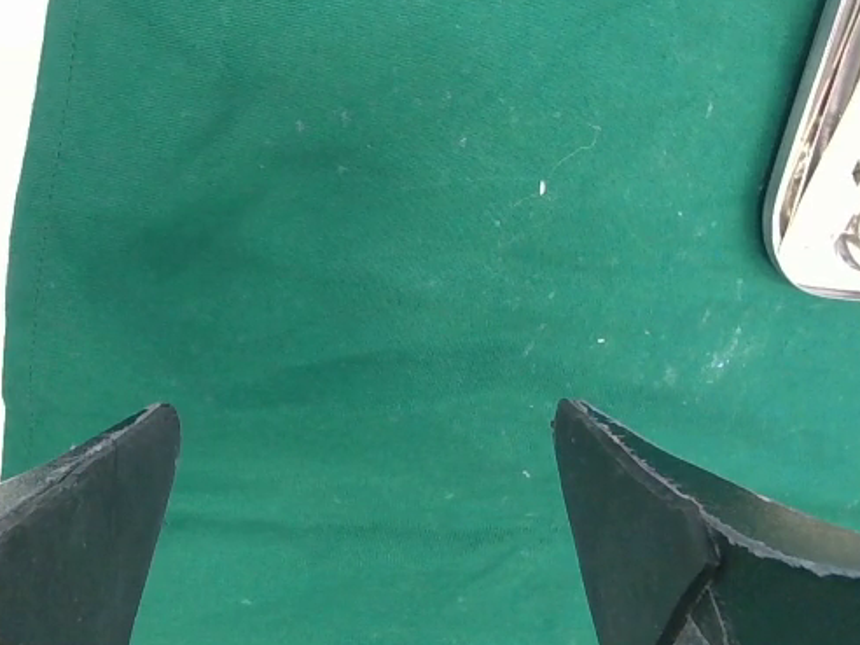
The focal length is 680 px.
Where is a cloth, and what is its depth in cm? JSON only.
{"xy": [399, 161], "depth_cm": 20.2}
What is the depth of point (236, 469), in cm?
22.1
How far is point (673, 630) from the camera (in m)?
0.088
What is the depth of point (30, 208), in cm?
18.2
